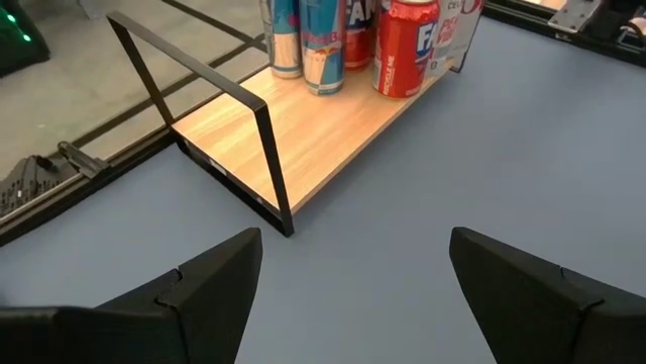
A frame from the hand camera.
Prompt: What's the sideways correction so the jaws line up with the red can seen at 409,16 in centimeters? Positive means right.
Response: 7.5

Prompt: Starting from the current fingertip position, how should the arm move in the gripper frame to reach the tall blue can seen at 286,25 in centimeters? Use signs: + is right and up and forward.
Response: [-5.9, 10.2, 33.8]

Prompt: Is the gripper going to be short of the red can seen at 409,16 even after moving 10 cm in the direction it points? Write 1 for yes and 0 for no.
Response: 1

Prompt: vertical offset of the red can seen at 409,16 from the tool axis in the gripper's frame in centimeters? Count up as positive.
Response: 10.5

